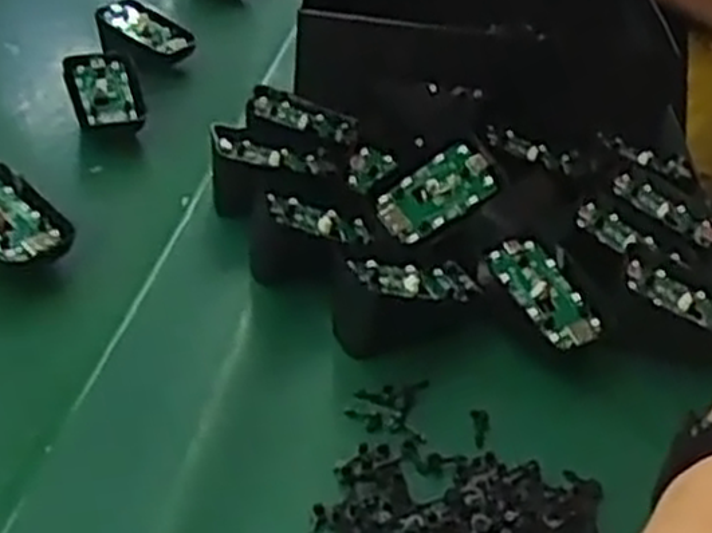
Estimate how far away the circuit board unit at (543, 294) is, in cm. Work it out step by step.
Opposite edges: (502, 242), (589, 343)
True span ~ 6.3 cm
Span in pixels = sqrt((589 - 502)**2 + (343 - 242)**2) = 133 px
Focal length ~ 1020 px
Depth = focal length * true span / span in pixels = 1020 * 6.3 / 133 = 48.3 cm
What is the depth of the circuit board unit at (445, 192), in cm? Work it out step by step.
Opposite edges: (385, 228), (488, 158)
True span ~ 6.4 cm
Span in pixels = sqrt((488 - 385)**2 + (228 - 158)**2) = 125 px
Depth = focal length * true span / span in pixels = 1020 * 6.4 / 125 = 52.2 cm
